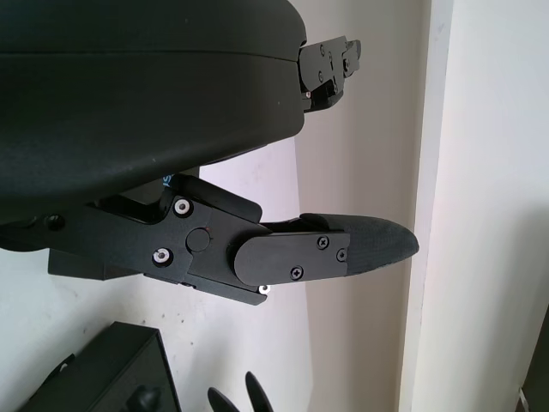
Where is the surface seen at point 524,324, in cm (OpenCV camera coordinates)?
(46.1, 22.5, 61.5)

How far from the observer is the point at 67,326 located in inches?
7.91

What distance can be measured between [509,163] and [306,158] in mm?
314

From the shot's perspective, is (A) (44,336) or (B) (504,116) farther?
(B) (504,116)

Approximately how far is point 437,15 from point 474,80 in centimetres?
10.7

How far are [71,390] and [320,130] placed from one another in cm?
48.6

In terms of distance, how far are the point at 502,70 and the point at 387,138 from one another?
175 millimetres

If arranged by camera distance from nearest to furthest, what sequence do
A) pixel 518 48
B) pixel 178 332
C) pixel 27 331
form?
pixel 27 331 < pixel 178 332 < pixel 518 48

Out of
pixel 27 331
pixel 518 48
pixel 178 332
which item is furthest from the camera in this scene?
pixel 518 48

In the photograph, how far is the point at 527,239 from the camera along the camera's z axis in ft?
1.798

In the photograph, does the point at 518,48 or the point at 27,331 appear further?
the point at 518,48

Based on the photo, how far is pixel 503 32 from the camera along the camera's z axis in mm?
443

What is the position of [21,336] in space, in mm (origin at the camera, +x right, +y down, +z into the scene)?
(-132, 70, 174)

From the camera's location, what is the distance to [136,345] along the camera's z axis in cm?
21.5

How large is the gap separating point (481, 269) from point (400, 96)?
33.3cm

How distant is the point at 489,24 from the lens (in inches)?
17.42

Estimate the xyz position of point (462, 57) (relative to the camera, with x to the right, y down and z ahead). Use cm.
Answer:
(26.2, -20.2, 46.3)

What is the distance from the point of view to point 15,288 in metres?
0.170

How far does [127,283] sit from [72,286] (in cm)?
4.7

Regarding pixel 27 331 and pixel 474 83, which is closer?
pixel 27 331

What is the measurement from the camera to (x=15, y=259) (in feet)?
0.555

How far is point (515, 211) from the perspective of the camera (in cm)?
53.3

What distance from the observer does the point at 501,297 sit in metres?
0.599
